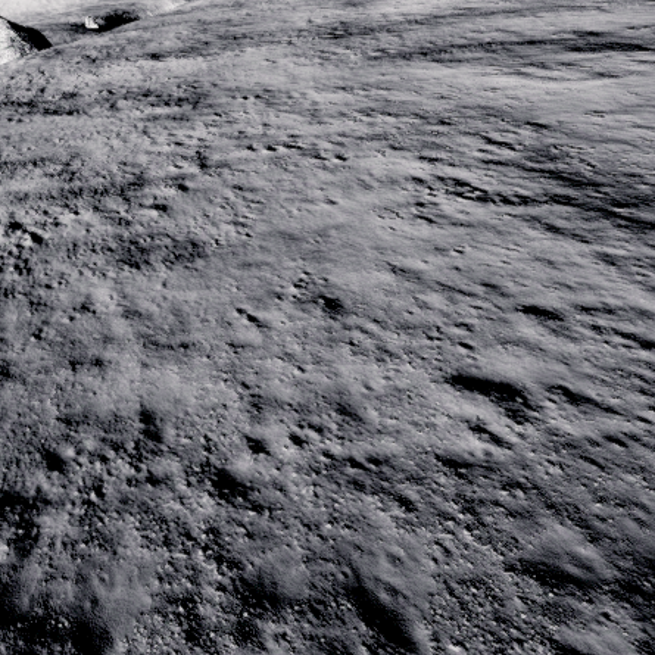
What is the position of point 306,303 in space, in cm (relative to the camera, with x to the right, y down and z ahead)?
(-61, -58, 1280)

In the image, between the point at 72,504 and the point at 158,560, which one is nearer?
the point at 158,560

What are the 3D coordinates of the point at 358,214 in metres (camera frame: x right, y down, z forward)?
(0.97, -3.83, 17.04)

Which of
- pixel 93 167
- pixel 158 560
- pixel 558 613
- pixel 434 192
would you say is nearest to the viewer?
pixel 558 613

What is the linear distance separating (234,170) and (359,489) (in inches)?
693

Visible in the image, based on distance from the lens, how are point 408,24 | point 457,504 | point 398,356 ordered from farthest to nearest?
point 408,24
point 398,356
point 457,504

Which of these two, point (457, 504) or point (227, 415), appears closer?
point (457, 504)

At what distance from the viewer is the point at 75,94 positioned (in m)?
39.9

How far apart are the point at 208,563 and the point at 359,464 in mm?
3105

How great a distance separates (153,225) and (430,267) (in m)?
10.4

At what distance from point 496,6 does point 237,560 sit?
58.7 metres

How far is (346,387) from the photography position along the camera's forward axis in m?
10.0

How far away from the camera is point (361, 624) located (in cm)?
600

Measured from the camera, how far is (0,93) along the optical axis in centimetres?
4426

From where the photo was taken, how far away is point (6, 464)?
8.71m

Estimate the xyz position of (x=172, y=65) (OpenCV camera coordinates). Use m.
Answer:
(-14.93, -24.62, 46.23)

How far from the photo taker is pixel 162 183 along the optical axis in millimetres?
21221

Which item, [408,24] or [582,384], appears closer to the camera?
[582,384]

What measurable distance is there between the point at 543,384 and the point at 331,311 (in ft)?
17.0

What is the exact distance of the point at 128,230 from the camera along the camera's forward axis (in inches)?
690

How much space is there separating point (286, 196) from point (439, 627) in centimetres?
1597

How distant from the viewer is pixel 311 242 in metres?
15.7

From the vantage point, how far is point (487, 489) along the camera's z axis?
25.6 feet
